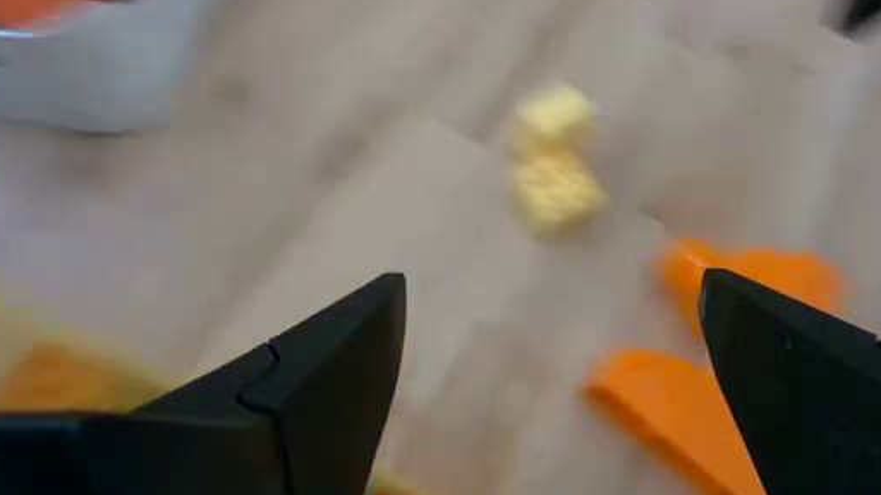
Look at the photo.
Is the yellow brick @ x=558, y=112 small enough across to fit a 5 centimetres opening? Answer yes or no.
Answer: yes
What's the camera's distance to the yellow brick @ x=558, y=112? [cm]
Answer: approximately 27.5 centimetres
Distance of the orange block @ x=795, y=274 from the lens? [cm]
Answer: approximately 24.6 centimetres
